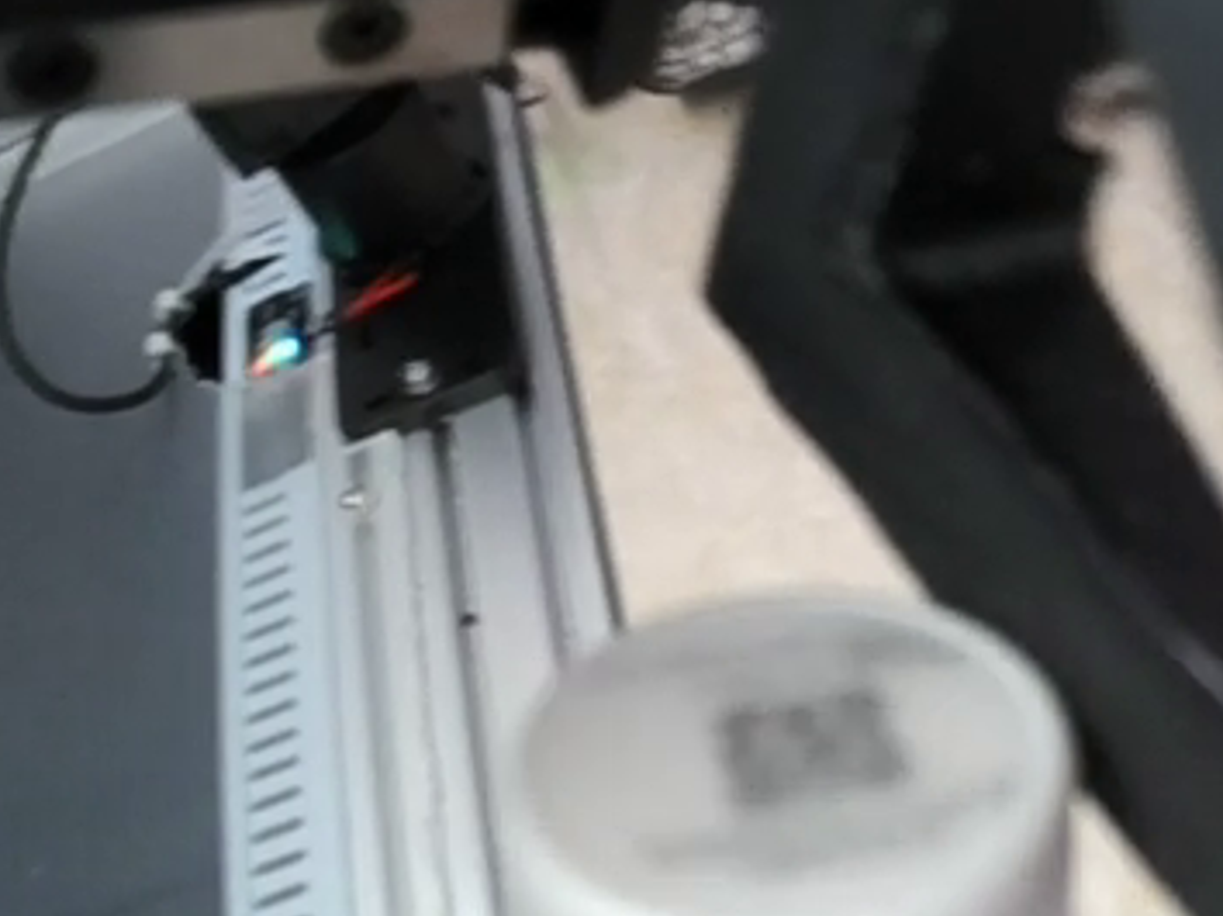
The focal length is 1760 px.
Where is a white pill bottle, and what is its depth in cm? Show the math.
Position in the image: (785, 807)
Edges: (502, 822), (1069, 822)
Size in pixels = 1069 - 502 = 567 px
True size ≈ 2.4 cm
Distance = focal length · true size / size in pixels = 1760 · 2.4 / 567 = 7.4 cm
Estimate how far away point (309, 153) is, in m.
0.597
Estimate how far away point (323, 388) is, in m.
0.617
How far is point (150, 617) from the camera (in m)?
0.566
